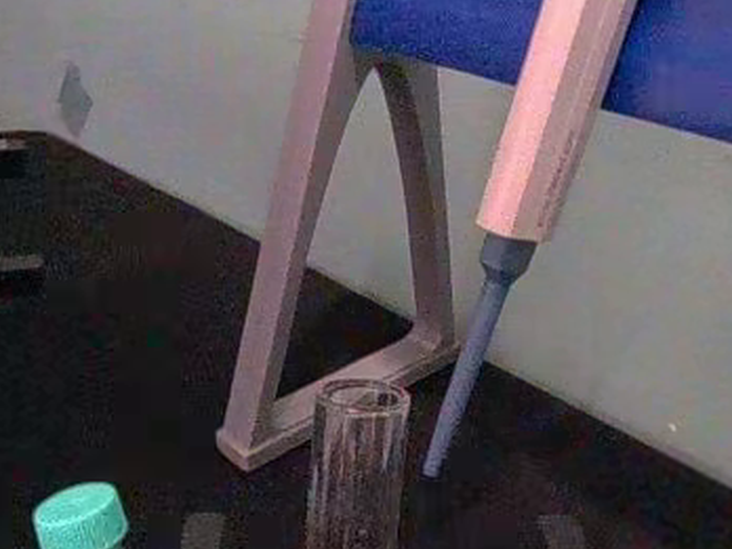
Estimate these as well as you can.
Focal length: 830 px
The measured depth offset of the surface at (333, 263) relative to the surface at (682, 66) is 339 mm.
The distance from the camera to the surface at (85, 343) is 498 mm.
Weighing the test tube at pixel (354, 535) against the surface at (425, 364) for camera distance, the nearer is the test tube at pixel (354, 535).
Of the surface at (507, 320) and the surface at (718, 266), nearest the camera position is the surface at (718, 266).
